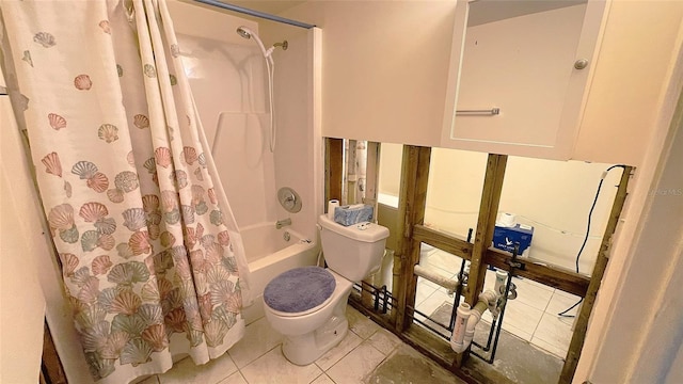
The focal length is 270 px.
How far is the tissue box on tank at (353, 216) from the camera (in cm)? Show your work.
Edges: (333, 217), (373, 211)
Physical size ≈ 25.0 cm
Apparent size = √((373 − 333)² + (217 − 211)²) = 40 px
Depth = focal length × physical size / apparent size = 270 × 25.0 / 40 = 168.8 cm
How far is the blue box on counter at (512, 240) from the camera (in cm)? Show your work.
Edges: (492, 240), (532, 240)
Physical size ≈ 31.5 cm
Apparent size = 532 − 492 = 40 px
Depth = focal length × physical size / apparent size = 270 × 31.5 / 40 = 212.6 cm
